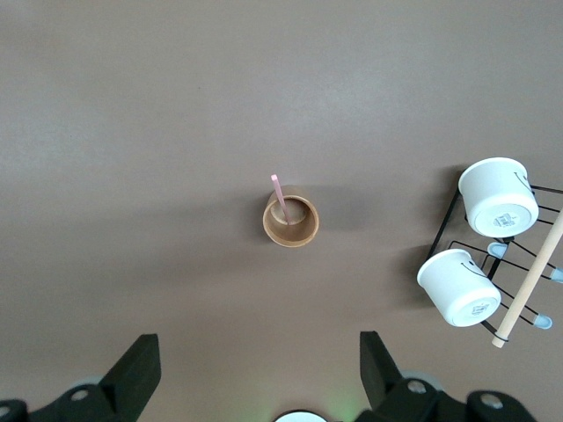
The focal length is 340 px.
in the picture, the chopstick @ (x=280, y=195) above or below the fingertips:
Above.
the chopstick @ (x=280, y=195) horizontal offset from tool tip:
Right: 0.9 centimeters.
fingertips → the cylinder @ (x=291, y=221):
43.8 centimeters.
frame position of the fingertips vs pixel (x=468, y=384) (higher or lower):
Higher.
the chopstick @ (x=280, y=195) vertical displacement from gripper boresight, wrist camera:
Up: 4.3 centimeters.
